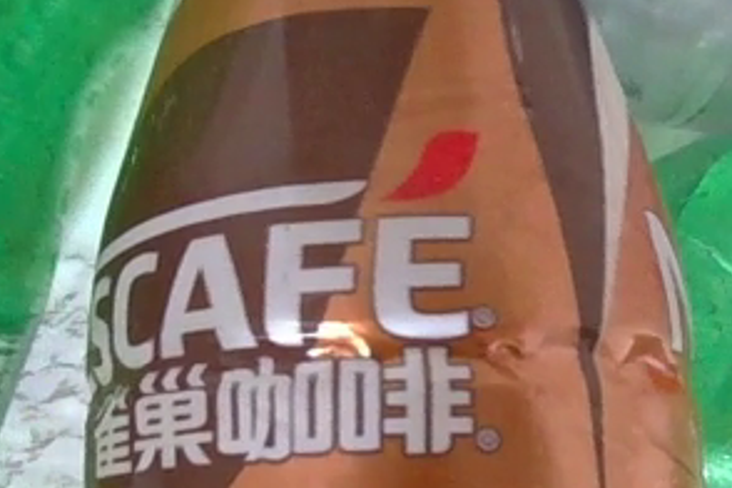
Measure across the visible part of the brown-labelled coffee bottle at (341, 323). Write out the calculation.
Physical size ≈ 4.9 cm
Opposite edges: (90, 323), (685, 323)
Size in pixels = 685 - 90 = 595 px
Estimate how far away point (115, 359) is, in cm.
7.7
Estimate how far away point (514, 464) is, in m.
0.07
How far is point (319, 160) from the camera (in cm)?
7.3
